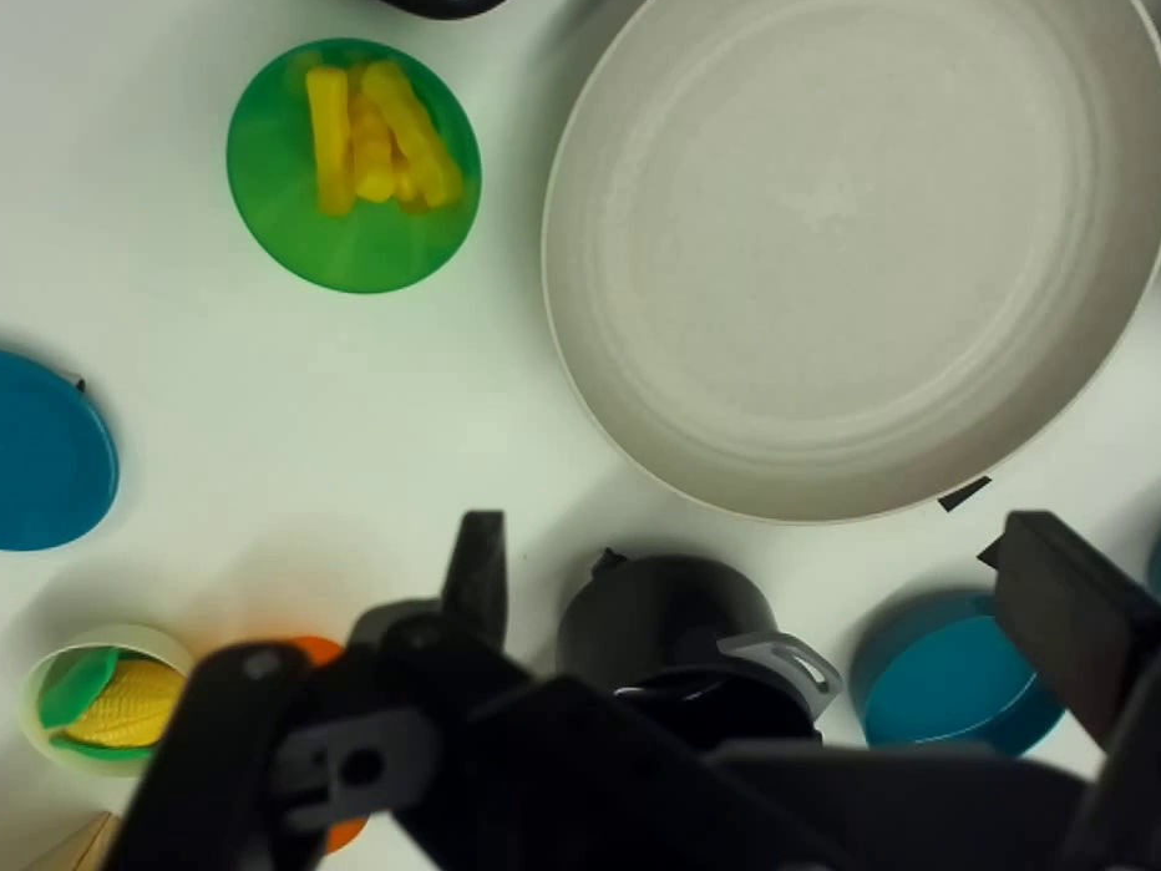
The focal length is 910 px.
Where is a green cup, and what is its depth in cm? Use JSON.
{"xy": [364, 252], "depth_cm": 31.1}
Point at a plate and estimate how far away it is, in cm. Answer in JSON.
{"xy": [862, 202], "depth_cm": 37.7}
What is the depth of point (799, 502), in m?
0.403
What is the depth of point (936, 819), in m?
0.087
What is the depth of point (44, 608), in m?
0.433
